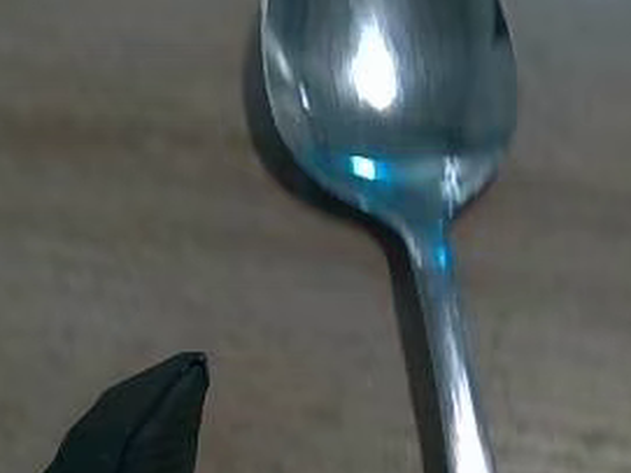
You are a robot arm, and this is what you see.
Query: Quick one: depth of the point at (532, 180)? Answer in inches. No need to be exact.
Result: ~5 in.
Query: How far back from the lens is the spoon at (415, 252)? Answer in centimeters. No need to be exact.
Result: ~13 cm.
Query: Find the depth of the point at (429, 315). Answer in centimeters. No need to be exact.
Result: ~12 cm.
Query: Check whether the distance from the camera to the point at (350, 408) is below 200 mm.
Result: Yes.
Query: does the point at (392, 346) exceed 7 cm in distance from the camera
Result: Yes.
